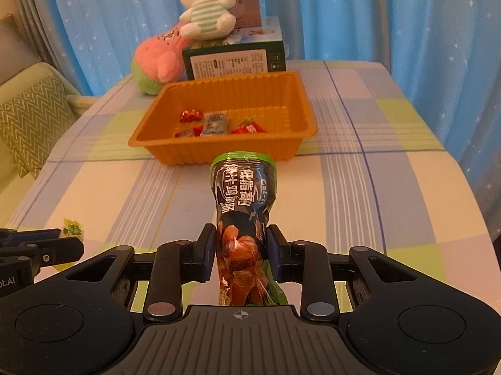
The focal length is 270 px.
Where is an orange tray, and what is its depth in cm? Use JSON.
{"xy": [274, 98], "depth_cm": 52.3}
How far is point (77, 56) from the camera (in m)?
1.198
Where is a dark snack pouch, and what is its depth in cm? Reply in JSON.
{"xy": [242, 177], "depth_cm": 15.8}
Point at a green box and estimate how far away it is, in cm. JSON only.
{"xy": [254, 49], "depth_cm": 49.4}
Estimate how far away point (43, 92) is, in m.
1.038
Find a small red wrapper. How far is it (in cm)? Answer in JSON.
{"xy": [189, 115], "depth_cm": 52.0}
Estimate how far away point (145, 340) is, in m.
0.046
